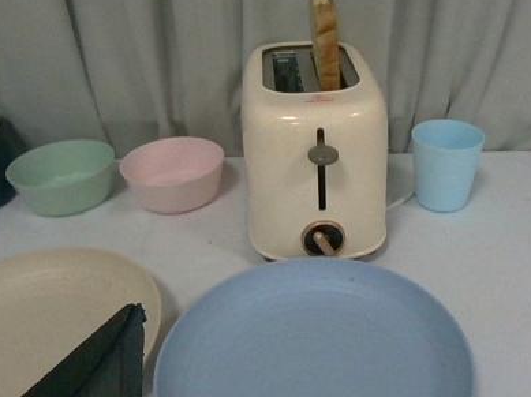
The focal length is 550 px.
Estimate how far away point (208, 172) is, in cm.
60.4
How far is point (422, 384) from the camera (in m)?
0.395
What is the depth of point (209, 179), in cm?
61.1
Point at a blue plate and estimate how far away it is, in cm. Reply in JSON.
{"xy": [313, 382], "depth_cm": 40.1}
